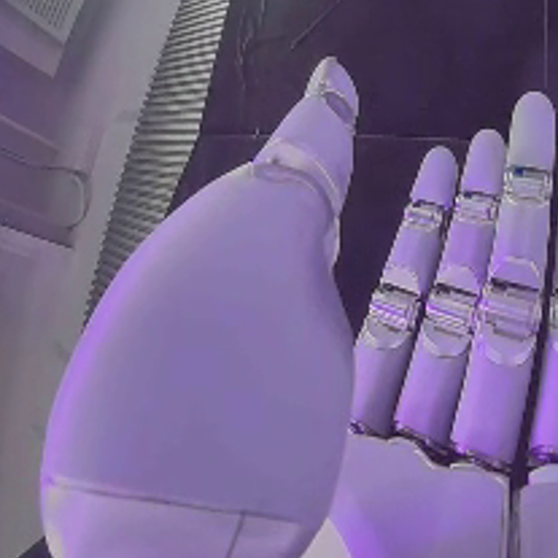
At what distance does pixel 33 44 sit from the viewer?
160.9 cm

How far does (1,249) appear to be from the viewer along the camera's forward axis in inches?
64.47

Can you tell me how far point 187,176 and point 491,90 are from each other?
3.219 feet

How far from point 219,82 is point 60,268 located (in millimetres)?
1203

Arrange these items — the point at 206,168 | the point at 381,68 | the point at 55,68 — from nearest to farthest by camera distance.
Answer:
1. the point at 381,68
2. the point at 206,168
3. the point at 55,68

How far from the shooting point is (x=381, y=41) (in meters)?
0.830

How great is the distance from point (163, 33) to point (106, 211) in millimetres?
742

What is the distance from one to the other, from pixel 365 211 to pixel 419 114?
0.216 meters

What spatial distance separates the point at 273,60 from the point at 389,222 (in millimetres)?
612

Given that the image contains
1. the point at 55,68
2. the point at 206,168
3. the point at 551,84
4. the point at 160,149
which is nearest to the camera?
the point at 551,84

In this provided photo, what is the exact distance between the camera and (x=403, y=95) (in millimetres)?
777

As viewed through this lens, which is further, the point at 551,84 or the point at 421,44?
the point at 421,44

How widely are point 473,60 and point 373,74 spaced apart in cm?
25.5

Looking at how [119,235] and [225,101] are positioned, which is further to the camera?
[119,235]

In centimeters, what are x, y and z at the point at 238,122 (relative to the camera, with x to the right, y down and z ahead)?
(-13.4, -39.8, 113.0)

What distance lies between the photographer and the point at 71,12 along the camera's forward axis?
170.8 cm

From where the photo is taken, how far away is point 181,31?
1.497 meters

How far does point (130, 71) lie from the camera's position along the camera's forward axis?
170.0cm

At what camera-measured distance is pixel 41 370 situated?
1.698m

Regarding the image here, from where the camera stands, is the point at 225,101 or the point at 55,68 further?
the point at 55,68

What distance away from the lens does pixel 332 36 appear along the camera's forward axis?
0.933 meters

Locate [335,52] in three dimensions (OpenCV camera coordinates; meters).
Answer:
(0.151, -0.498, 0.922)

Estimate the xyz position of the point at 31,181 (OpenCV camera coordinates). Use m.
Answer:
(-1.355, -0.380, 1.730)
